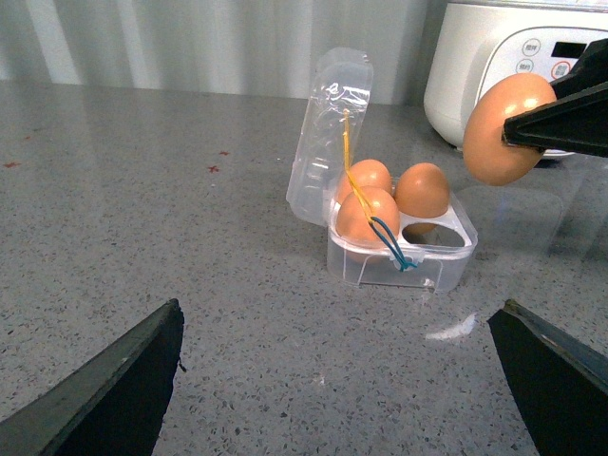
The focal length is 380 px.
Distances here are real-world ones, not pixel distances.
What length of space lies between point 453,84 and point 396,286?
31.1cm

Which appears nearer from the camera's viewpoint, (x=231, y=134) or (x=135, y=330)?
(x=135, y=330)

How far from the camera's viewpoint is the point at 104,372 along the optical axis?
7.1 centimetres

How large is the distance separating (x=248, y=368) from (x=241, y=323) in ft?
0.104

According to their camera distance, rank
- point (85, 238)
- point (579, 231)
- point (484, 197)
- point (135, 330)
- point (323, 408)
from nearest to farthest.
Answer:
point (135, 330)
point (323, 408)
point (85, 238)
point (579, 231)
point (484, 197)

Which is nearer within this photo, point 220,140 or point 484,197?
point 484,197

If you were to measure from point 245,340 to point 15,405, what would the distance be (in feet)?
0.357

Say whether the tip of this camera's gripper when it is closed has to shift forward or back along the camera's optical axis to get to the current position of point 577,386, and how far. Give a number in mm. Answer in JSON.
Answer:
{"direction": "back", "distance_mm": 28}

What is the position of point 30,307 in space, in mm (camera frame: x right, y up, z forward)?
(-162, -44, 223)

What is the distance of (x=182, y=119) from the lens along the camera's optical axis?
55.6 centimetres

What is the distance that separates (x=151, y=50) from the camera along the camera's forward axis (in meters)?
0.665

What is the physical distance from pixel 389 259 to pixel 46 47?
0.752 metres

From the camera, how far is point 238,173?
1.309 ft

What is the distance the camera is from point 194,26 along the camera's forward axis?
642 millimetres

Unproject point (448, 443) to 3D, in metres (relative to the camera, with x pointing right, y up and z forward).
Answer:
(0.065, -0.093, 0.167)

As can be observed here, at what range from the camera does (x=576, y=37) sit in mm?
373

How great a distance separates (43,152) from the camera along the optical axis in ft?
1.388

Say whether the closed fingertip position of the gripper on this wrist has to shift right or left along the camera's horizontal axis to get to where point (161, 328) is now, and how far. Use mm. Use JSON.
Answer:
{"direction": "left", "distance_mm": 41}

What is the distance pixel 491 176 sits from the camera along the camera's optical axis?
0.695 ft

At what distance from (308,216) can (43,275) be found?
0.589 feet

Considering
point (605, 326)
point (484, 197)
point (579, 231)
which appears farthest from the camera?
point (484, 197)

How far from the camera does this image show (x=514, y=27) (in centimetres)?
38.0

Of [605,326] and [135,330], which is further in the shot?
[605,326]

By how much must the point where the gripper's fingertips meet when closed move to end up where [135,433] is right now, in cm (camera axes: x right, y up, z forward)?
(-4.4, -2.0, -2.4)

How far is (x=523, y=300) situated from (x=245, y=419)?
195 mm

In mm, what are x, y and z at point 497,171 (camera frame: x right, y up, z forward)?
(107, 34, 208)

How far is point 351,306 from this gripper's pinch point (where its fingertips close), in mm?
139
